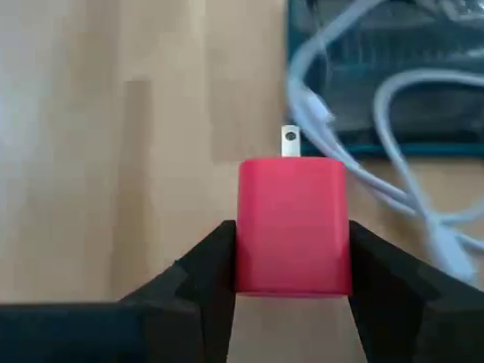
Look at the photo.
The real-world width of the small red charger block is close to 3 centimeters.
